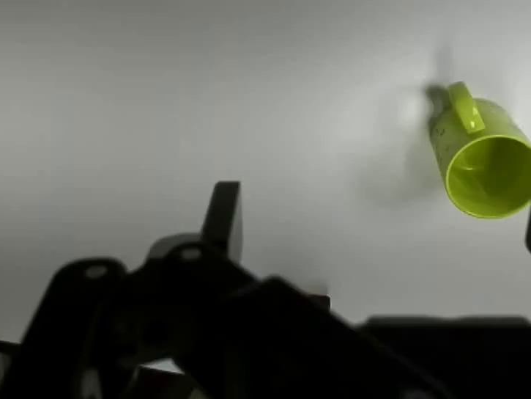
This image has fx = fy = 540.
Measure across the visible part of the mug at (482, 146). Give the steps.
Actual span ≈ 13.2 cm
Edges: (459, 81), (508, 217)
Span in the image = √((508 − 459)² + (217 − 81)²) = 145 px
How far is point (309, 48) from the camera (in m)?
0.547
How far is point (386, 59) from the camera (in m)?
0.543
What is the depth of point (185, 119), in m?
0.597
